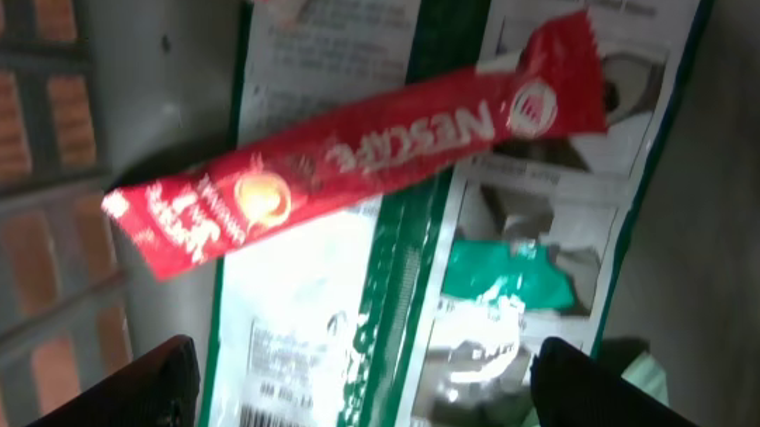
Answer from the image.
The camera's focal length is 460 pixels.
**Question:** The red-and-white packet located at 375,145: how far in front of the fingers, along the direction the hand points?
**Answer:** 0.053 metres

